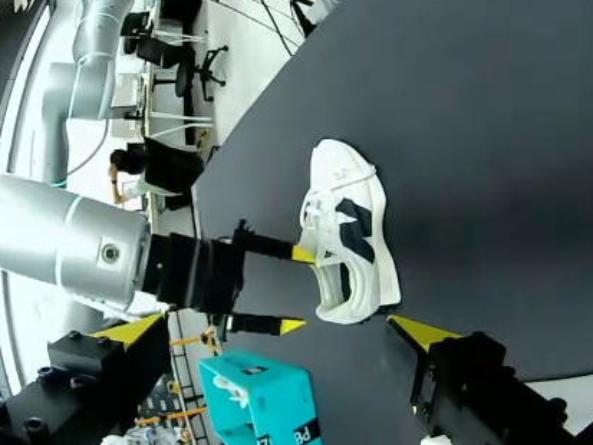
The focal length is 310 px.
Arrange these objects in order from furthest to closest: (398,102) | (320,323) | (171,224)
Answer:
(171,224) > (320,323) > (398,102)

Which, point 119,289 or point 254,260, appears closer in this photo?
point 119,289

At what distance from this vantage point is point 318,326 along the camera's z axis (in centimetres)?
60.3

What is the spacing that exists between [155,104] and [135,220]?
13.335ft

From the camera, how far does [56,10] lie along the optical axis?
278.4 centimetres

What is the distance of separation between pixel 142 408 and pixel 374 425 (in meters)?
2.79

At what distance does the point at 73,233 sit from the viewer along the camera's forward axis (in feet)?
0.70

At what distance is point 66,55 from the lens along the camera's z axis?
288.2 centimetres

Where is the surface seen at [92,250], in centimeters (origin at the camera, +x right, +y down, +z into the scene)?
(-17.6, 2.7, 22.0)

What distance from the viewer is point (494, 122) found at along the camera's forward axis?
29.2cm

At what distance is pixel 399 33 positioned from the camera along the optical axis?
381 mm

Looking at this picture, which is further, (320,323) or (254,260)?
(254,260)

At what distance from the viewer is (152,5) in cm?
343.7

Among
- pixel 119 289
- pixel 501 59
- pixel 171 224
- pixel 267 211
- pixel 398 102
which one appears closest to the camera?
pixel 119 289

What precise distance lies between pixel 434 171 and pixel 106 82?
0.62 meters

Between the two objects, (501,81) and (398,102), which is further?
(398,102)

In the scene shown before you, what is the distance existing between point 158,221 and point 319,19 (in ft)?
9.34

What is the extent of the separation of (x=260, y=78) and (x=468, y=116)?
2.27 metres

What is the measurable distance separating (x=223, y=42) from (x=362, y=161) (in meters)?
3.24

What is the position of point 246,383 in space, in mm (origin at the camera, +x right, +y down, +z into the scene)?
(-105, 358, 597)

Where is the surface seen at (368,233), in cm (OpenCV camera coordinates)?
(10.4, 1.6, 43.0)

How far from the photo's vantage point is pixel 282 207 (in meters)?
0.68

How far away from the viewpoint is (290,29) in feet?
6.10
